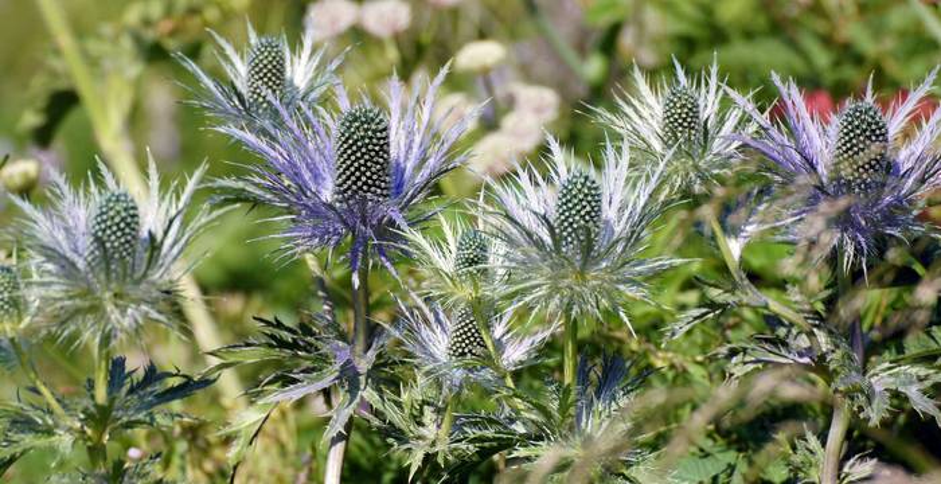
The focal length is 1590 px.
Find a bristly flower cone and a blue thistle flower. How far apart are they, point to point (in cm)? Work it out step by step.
Bristly flower cone: at (861, 149), depth ≈ 53.5 cm
Blue thistle flower: at (348, 168), depth ≈ 54.7 cm
Difference across the image ≈ 17.3 cm
Depth difference = 54.7 - 53.5 = 1.2 cm
Total distance = √(difference across the image² + depth difference²) = √(17.3² + 1.2²) = 17.3 cm
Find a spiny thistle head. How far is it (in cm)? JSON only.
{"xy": [363, 155], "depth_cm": 54.4}
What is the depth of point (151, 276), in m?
0.537
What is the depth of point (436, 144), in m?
0.573
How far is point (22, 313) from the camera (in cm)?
55.4
